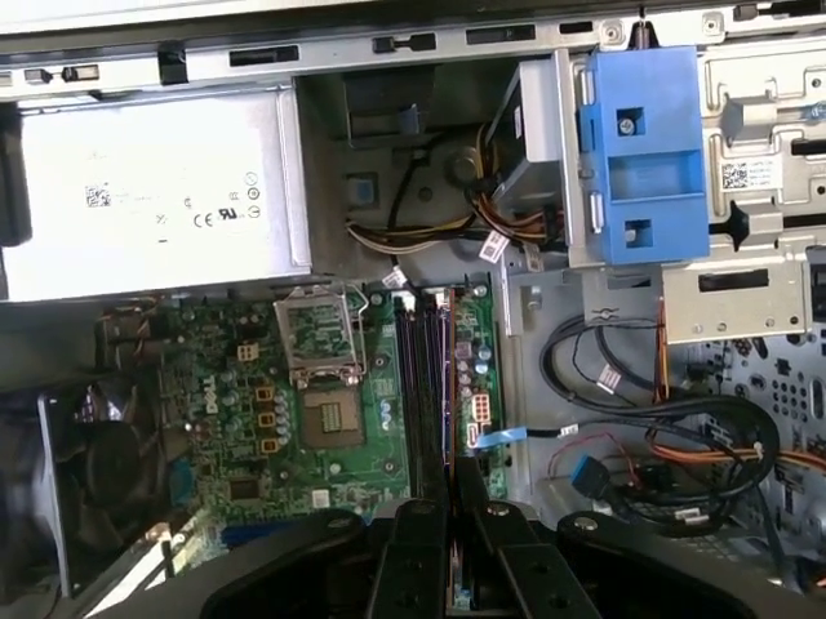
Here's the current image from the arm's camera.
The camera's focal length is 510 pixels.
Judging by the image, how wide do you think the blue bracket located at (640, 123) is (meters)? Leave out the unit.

0.045

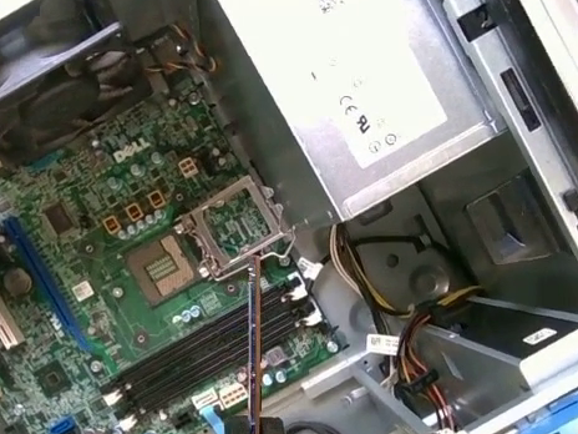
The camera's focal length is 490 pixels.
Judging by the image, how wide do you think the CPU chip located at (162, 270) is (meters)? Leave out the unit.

0.040

